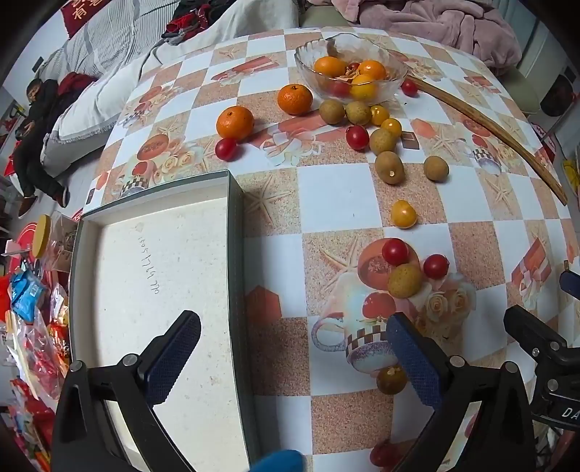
Prompt: I need to know which of pixel [149, 356] and pixel [346, 371] is farther from the camera.
Response: Pixel [346, 371] is deeper.

Prompt: Tell me the distance from the camera to pixel [477, 288].
Response: I'd say 0.146 metres.

Prompt: i need the depth for pixel [144, 143]
Response: Pixel [144, 143] sits about 0.233 metres away.

Prompt: How far from the camera would you say pixel [442, 348] is?
Response: Close to 0.139 metres.

